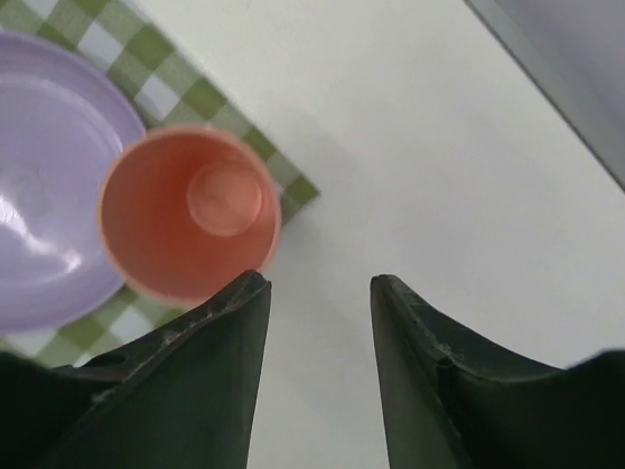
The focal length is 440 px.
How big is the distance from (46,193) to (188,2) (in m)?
0.172

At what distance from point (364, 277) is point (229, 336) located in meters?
0.282

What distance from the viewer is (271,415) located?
0.369 m

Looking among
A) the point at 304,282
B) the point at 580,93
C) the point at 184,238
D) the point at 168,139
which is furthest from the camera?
the point at 580,93

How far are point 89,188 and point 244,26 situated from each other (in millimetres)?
166

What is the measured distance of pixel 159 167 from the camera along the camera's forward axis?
0.255m

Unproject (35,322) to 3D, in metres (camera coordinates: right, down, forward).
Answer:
(-0.191, 0.061, 0.308)

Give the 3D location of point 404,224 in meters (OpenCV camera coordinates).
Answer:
(0.078, -0.009, 0.368)

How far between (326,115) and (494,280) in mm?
207

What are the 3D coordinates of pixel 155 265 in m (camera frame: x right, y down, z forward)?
(-0.085, 0.017, 0.240)

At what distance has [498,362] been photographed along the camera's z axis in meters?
0.071

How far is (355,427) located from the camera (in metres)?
0.382

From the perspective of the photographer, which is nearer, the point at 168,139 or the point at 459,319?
the point at 168,139

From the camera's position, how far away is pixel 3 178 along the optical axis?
1.016 feet

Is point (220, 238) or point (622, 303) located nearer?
point (220, 238)

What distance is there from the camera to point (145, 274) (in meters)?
0.225

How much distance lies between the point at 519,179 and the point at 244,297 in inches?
13.39

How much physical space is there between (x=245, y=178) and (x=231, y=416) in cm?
25.9

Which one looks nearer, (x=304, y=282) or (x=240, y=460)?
(x=240, y=460)

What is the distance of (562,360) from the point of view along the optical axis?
0.410m

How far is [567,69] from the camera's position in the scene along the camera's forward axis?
1.239 ft

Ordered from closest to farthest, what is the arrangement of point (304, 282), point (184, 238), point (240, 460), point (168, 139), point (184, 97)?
point (240, 460) → point (168, 139) → point (184, 238) → point (184, 97) → point (304, 282)

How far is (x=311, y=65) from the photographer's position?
0.340 meters
